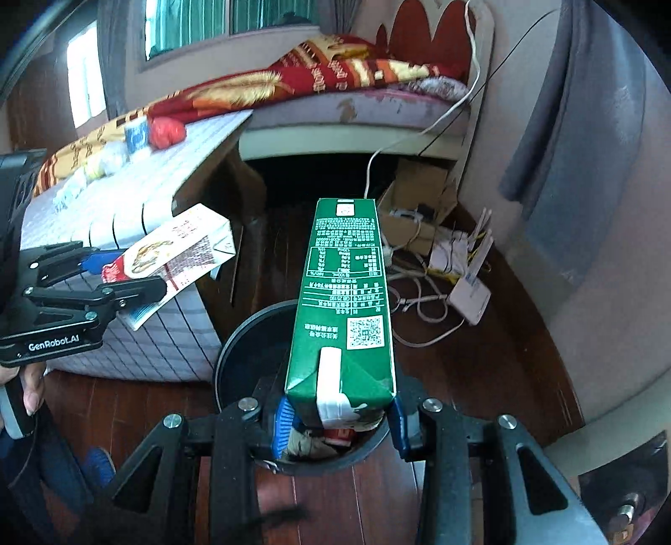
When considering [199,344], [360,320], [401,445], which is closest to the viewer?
[401,445]

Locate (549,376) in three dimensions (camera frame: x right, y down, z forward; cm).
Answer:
(57.5, 23.9, 49.3)

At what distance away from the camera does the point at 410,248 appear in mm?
790

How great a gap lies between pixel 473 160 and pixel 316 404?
3.278 ft

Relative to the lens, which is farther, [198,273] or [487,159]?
[487,159]

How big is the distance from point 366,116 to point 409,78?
19.7 centimetres

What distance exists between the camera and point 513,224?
0.65 metres

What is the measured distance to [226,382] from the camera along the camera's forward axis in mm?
308

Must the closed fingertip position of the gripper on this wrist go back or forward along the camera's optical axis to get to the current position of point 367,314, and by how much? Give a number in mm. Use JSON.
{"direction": "back", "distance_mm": 29}

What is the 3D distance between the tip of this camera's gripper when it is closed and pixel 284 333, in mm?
294

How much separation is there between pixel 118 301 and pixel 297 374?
12.4 centimetres

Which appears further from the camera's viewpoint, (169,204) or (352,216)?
(169,204)

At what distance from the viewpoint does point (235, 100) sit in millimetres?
530

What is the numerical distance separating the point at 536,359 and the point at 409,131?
0.80 meters

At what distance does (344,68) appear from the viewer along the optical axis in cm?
55.0

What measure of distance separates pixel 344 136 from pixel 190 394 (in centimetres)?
83.7

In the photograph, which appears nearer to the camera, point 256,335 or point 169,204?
point 169,204

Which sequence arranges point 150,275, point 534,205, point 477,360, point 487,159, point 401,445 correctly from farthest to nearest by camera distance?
point 487,159
point 477,360
point 534,205
point 150,275
point 401,445

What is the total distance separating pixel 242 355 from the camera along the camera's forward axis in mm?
349

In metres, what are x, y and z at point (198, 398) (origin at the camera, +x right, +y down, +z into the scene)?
(-0.319, 0.251, 0.485)

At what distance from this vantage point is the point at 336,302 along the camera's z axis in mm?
104

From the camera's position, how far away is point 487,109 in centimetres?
61.0

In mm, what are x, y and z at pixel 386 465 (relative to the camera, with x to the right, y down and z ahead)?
(95, 350, 417)

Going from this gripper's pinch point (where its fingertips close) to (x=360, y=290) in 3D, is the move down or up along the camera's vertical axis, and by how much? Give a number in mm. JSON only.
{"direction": "up", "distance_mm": 36}

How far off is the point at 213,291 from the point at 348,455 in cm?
27.1

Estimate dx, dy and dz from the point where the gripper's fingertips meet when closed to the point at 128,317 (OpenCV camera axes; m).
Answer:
(-0.163, -0.014, 0.019)

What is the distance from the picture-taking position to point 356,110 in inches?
24.99
